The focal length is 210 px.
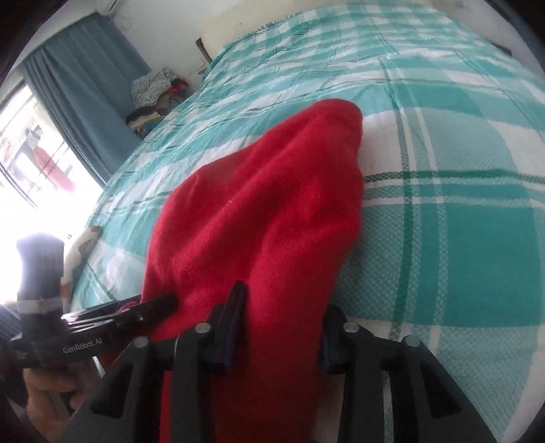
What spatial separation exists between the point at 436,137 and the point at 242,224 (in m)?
0.150

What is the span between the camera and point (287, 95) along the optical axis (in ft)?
0.849

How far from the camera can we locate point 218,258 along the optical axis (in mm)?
125

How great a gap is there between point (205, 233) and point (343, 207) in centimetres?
8.8

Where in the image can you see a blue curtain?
(78, 91)

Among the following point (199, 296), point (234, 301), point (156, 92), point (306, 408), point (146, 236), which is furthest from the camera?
point (156, 92)

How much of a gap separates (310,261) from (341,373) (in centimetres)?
5.0

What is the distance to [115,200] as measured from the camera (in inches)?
19.41

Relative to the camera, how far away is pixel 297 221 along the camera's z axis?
104 mm

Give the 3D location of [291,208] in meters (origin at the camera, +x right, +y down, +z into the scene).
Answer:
(0.009, -0.014, 0.110)

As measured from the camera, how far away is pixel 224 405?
71mm

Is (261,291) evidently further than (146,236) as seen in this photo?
No

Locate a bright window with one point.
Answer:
[30, 177]

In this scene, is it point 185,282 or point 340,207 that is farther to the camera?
point 185,282

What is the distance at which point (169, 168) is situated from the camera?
1.015 feet

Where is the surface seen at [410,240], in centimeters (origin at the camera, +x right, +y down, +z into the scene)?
(6.7, 0.3, 8.8)

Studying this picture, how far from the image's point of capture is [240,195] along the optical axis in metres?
0.127

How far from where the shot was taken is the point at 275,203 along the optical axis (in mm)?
117

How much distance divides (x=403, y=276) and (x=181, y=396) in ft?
0.323

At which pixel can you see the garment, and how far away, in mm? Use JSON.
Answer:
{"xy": [265, 211], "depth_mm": 118}
